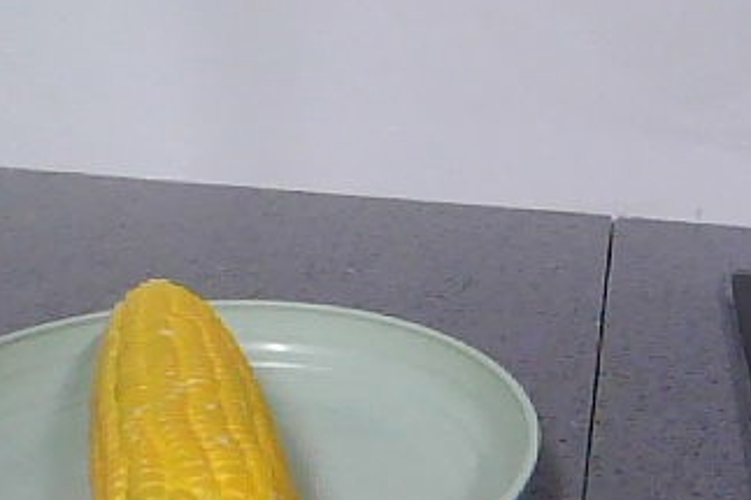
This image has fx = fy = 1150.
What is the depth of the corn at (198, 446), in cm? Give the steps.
Real size ≈ 4.7 cm
Endpoints: (92, 453), (278, 442)
Size in the image = √((278 - 92)² + (453 - 442)²) = 186 px
Depth = focal length · real size / size in the image = 1150 · 4.7 / 186 = 29.1 cm
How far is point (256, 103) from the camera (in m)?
0.668
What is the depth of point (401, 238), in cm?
61.3
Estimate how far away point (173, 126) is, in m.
0.679
